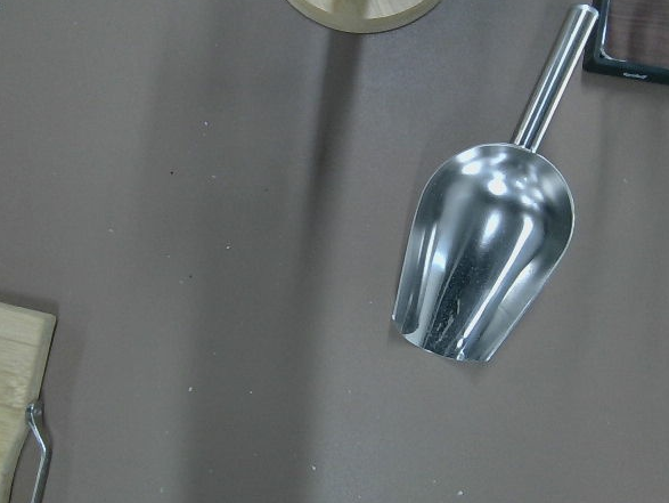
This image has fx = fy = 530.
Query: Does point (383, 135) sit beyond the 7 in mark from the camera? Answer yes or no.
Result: yes
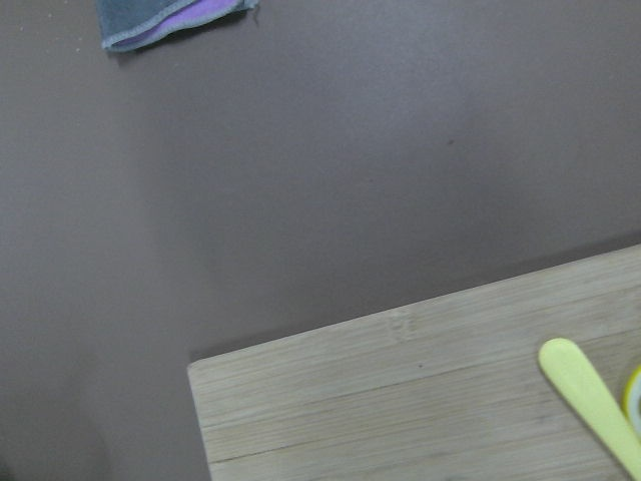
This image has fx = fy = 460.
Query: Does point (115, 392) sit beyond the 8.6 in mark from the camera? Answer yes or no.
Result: yes
